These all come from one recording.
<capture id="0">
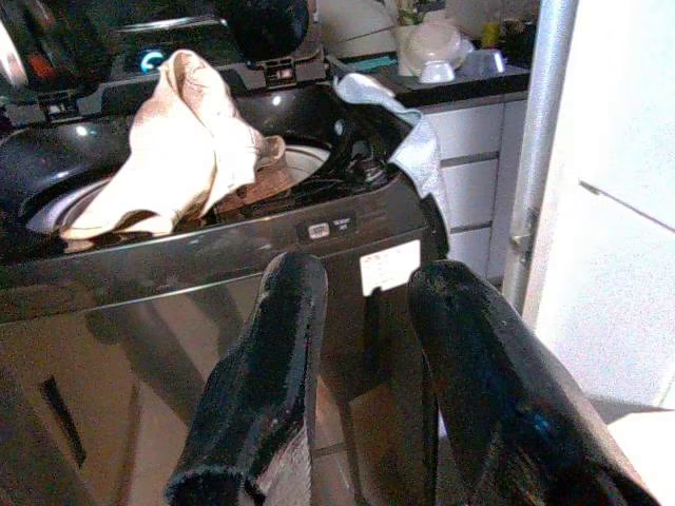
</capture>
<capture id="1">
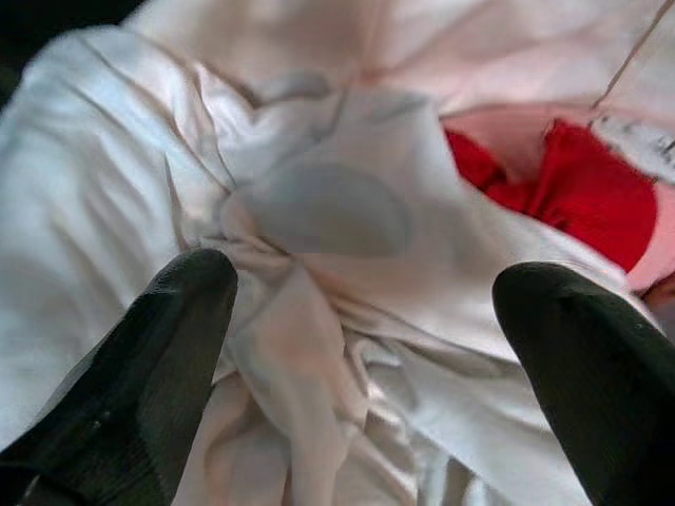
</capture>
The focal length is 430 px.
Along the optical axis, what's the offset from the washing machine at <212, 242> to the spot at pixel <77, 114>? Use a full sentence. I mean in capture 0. Depth-wise, the spot at pixel <77, 114> exceeds the washing machine at <212, 242> by 10.1 inches.
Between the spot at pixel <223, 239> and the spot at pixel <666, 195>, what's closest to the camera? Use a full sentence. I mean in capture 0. Of the spot at pixel <223, 239> and the spot at pixel <666, 195>, the one in front from the camera's view is the spot at pixel <666, 195>.
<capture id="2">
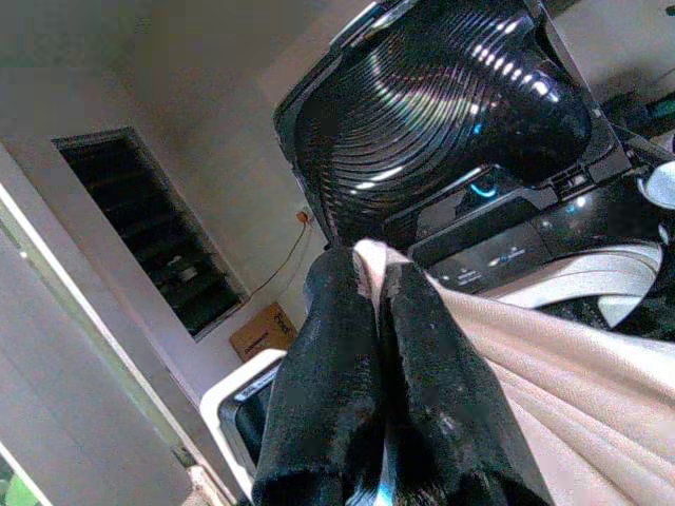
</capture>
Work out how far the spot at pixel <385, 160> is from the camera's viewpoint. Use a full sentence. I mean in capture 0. In camera coordinates, the spot at pixel <385, 160> has a depth of 16.3 inches.
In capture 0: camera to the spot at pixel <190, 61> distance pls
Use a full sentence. The camera is separated from the spot at pixel <190, 61> by 17.8 inches.
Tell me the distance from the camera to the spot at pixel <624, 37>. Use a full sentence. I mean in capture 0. The spot at pixel <624, 37> is at a depth of 10.0 inches.
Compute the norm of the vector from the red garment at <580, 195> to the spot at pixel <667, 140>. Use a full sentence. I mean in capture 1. distance from the red garment at <580, 195> to the spot at pixel <667, 140> is roughly 4.2 inches
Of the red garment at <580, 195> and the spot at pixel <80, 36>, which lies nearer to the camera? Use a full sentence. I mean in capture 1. In the comparison between the red garment at <580, 195> and the spot at pixel <80, 36>, the closer to the camera is the spot at pixel <80, 36>.
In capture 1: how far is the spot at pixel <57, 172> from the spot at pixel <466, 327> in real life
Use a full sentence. A string stretched from the spot at pixel <466, 327> to the spot at pixel <57, 172> would measure 5.2 inches.
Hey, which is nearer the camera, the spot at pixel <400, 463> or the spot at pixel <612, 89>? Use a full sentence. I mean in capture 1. The nearer to the camera, of the spot at pixel <400, 463> and the spot at pixel <612, 89>, is the spot at pixel <400, 463>.
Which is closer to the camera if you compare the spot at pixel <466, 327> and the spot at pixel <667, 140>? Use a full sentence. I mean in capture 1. Looking at the spot at pixel <466, 327> and the spot at pixel <667, 140>, the camera sits closer to the spot at pixel <466, 327>.
